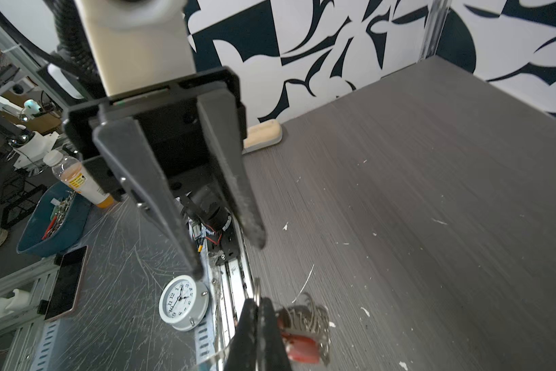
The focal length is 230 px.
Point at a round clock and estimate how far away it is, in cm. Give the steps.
Position in the image: (184, 297)
Edges: (162, 292), (205, 313)
Apparent span = √((205 − 162)² + (313 − 292)²) = 48 px
Real span ≈ 9.5 cm
Distance from the camera = focal length × real span ÷ apparent span = 230 × 9.5 ÷ 48 = 45.5 cm
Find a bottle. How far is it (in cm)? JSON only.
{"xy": [69, 170], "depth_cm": 62.0}
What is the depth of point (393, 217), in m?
0.459
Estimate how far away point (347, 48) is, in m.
0.687
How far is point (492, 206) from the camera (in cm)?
41.9
